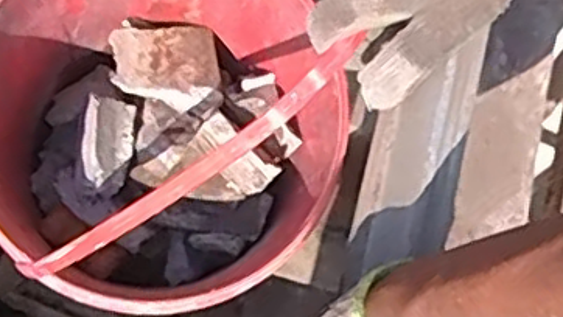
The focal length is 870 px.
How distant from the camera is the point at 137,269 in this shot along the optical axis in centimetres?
87.9

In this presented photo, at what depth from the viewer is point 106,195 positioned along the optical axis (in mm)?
815

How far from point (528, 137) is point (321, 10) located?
0.263 metres

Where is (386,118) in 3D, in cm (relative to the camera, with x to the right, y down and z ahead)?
(6.2, -2.4, 52.5)

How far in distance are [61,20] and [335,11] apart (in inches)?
14.64

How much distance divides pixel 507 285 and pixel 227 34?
0.583 m

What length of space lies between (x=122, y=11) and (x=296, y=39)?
0.668ft

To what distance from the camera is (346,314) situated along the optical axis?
0.431 meters

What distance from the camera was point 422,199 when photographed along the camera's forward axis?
486 mm

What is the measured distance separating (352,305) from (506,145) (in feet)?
1.090

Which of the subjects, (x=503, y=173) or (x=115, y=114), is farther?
(x=115, y=114)

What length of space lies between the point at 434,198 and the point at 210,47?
445 millimetres

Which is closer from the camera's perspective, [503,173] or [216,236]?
[503,173]

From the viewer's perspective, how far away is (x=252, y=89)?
0.854 m

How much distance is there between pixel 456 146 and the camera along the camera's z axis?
50.1cm

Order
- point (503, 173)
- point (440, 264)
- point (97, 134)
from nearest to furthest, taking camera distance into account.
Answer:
1. point (440, 264)
2. point (503, 173)
3. point (97, 134)

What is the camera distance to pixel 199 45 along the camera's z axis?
877 millimetres

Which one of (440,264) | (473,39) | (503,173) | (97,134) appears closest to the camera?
(440,264)

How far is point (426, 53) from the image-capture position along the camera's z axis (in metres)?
0.499

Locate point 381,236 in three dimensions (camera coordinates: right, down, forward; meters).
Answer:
(0.056, 0.044, 0.494)

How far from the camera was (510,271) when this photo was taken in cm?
34.3

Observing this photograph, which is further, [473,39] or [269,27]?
[269,27]

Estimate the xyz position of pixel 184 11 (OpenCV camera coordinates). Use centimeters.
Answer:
(-9.8, -14.8, 87.2)
